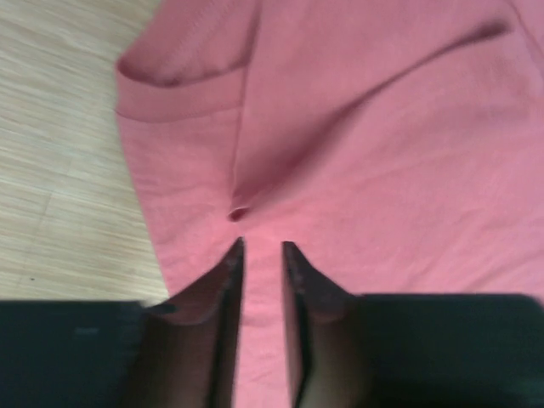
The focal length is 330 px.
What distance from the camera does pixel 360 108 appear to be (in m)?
0.197

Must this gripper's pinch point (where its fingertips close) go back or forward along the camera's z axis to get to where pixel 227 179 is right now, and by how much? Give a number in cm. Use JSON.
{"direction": "forward", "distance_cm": 5.5}

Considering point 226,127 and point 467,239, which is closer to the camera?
point 226,127

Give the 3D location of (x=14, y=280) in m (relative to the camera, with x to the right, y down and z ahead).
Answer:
(-0.167, 0.048, 0.212)

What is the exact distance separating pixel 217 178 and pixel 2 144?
0.114 m

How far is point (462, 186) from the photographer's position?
0.763 feet

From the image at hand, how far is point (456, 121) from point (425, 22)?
0.209ft

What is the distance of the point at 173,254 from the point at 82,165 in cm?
7.8

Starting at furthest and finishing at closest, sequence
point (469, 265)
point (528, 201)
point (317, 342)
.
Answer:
point (469, 265), point (528, 201), point (317, 342)

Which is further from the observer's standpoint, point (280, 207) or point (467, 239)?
point (467, 239)

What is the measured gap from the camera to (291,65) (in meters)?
0.181

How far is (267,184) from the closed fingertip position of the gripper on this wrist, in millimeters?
68

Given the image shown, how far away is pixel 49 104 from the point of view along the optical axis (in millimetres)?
171

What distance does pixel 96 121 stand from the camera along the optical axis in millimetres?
178

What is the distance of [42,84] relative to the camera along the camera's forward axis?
167 millimetres

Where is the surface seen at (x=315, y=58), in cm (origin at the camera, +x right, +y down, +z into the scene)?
(2.3, -8.0, 18.1)

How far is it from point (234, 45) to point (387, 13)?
84 millimetres

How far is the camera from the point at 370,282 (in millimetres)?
259

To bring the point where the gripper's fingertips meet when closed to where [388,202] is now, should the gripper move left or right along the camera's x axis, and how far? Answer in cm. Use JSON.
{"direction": "right", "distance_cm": 8.3}

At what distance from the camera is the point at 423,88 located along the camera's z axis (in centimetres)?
19.7

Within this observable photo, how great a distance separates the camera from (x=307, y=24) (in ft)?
0.567

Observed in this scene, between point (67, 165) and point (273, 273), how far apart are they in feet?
0.481

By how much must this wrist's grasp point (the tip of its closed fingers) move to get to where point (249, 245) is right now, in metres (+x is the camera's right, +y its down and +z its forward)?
(-0.013, 0.009, 0.078)

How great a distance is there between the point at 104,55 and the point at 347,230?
0.178 meters

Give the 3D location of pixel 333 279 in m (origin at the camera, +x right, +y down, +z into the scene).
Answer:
(0.046, 0.055, 0.252)

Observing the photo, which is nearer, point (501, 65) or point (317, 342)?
point (317, 342)

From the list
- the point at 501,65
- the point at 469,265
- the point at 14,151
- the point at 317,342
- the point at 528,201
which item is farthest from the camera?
the point at 469,265
